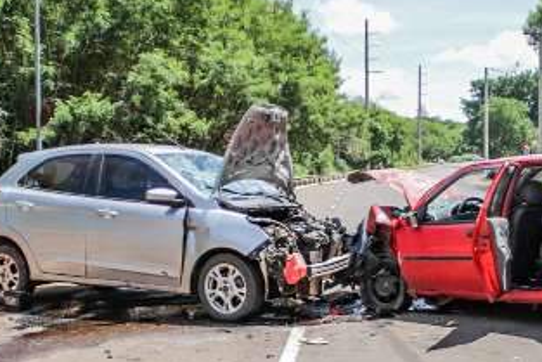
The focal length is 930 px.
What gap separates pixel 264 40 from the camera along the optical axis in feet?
130

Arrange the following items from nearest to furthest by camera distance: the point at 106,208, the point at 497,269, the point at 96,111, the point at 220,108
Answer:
the point at 497,269
the point at 106,208
the point at 96,111
the point at 220,108

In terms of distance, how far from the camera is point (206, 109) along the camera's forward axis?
95.9 feet

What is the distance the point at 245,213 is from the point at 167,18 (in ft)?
54.3

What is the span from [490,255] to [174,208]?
3.16 meters

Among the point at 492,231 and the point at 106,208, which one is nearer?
the point at 492,231

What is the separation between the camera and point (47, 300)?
10.7 m

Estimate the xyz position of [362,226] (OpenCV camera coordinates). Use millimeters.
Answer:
(999, 489, 10015)

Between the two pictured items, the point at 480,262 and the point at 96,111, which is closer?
the point at 480,262

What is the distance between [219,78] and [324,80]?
1773cm

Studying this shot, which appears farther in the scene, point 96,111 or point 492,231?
point 96,111

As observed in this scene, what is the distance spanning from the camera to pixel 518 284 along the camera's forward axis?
8702 millimetres

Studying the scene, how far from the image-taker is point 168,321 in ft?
30.7

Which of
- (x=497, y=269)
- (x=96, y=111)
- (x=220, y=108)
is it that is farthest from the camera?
(x=220, y=108)

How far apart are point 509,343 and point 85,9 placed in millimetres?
18048

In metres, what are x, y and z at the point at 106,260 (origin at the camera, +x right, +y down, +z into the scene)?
(-1.68, 0.82, 9.61)

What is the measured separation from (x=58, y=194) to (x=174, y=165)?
1.29 metres

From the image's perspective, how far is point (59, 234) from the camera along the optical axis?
32.4 ft

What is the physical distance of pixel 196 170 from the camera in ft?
33.3

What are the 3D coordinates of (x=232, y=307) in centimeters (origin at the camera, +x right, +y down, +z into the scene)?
(-37, 124, 909)

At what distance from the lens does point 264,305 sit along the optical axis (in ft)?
32.0

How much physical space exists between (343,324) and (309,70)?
123 feet

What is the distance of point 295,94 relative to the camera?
4046 cm
